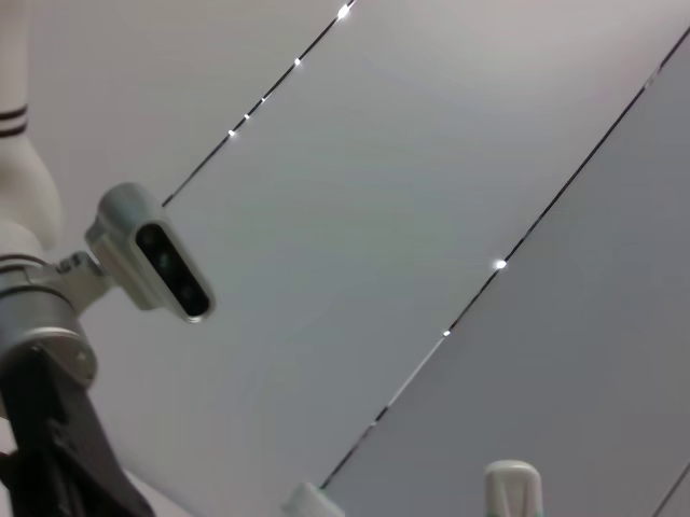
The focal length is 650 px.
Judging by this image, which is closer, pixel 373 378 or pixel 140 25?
pixel 140 25

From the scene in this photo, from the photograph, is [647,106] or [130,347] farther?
[647,106]

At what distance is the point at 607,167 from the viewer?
927mm

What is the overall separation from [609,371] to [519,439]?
12.0 cm

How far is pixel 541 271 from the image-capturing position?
879 mm

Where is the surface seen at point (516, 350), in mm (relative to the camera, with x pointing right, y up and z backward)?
(202, -112, -807)

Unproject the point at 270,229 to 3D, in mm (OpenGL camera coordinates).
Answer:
(-105, 38, -829)

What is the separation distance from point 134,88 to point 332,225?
28.9 cm

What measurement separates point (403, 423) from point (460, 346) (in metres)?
0.130

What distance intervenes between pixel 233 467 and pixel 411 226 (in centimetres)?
39.4

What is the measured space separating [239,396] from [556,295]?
1.383 ft

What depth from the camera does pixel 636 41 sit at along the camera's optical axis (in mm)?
976

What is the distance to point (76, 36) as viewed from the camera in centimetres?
72.9

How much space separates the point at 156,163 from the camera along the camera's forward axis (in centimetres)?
77.6

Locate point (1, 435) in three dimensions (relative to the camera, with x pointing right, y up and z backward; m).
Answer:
(-0.325, -0.163, -0.611)

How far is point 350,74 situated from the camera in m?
0.843

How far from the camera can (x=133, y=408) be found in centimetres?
79.4

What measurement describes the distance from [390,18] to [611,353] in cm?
49.3

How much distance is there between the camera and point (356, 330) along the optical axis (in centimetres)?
88.1

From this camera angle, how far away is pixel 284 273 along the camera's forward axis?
33.08 inches

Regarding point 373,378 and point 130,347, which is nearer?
point 130,347
